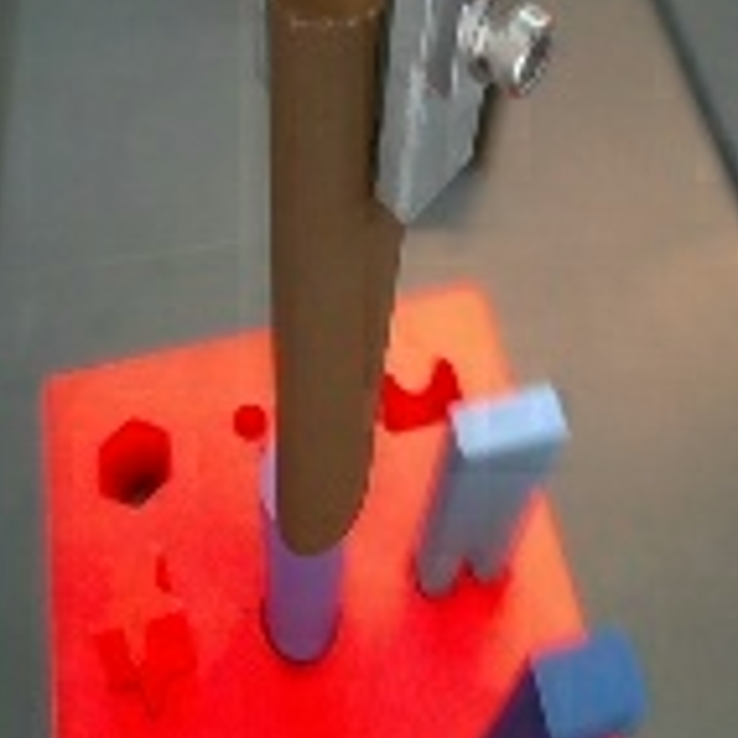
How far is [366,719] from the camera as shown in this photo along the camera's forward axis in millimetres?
351

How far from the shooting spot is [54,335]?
46.4 centimetres

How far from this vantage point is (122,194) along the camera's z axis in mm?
509

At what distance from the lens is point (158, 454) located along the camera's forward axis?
407 mm

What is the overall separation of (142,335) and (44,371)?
0.189 ft

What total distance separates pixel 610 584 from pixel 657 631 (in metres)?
0.027

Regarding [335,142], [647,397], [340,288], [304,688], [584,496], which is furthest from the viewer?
[647,397]

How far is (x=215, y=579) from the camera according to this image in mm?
368

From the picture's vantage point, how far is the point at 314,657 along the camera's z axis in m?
0.355

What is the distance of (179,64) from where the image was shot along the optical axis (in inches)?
22.06

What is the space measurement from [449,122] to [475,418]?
17.3cm

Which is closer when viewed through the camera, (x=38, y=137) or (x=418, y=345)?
(x=418, y=345)

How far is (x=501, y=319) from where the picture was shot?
49.8cm

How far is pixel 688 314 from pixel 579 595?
0.162 m

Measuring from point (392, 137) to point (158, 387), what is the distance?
29.8 centimetres

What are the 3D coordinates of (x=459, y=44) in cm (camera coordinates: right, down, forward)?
(1.2, -3.3, 11.1)

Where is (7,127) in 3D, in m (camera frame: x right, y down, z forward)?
(-0.244, -0.122, 0.523)

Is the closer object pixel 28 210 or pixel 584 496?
pixel 584 496

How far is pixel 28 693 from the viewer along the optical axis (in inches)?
15.20

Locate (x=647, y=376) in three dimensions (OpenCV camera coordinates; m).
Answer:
(0.162, 0.003, 0.491)

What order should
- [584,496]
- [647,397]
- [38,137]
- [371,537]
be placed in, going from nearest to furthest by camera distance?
[371,537] → [584,496] → [647,397] → [38,137]

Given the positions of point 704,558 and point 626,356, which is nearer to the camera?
point 704,558

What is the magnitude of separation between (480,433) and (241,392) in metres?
0.152
